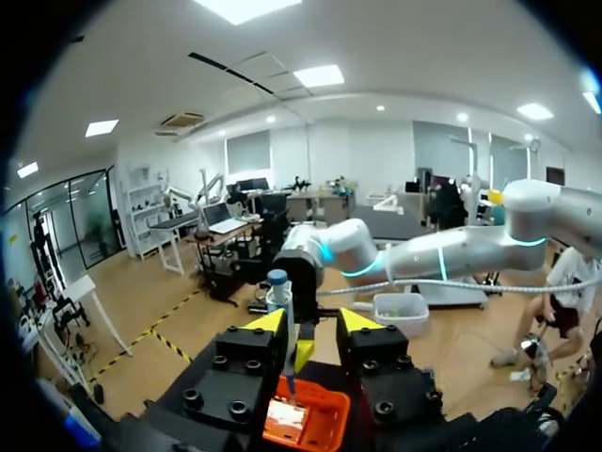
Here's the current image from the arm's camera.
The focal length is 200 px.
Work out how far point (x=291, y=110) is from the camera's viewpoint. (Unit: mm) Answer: 3362mm.
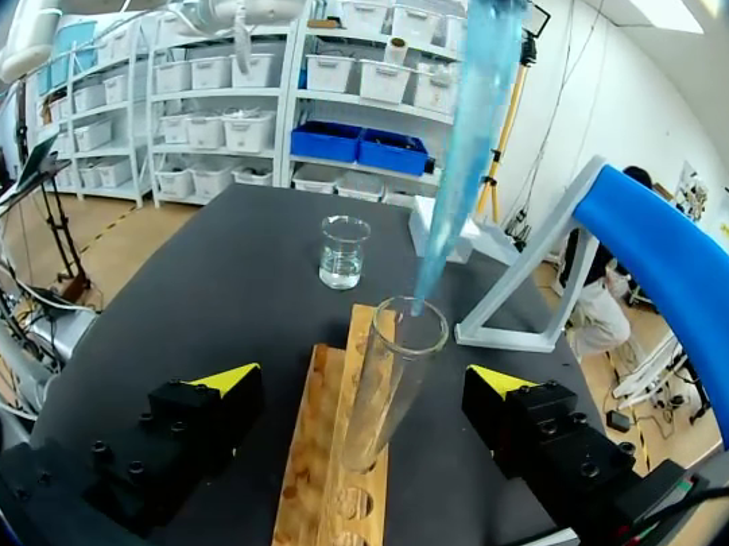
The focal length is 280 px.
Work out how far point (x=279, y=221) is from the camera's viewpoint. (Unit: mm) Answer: 514mm.
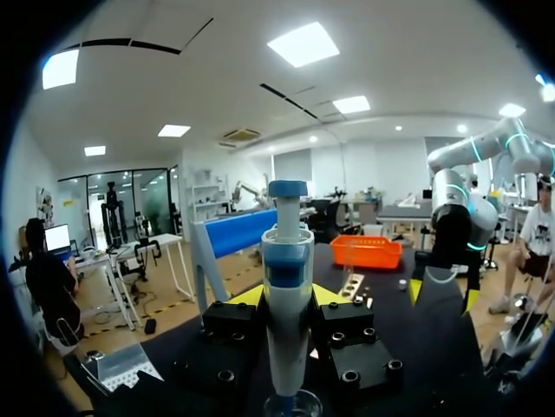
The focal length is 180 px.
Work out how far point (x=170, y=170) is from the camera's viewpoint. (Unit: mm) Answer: 4998mm.
